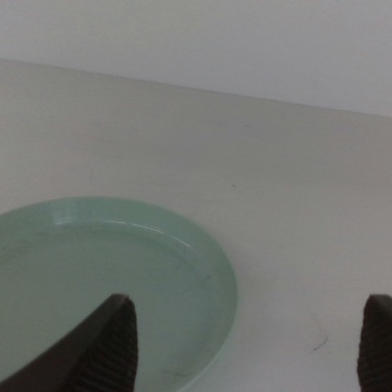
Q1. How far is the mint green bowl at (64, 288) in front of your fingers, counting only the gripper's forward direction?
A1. 17.7 cm.

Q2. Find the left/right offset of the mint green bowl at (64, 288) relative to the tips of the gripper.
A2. 11.2 cm left, more or less.

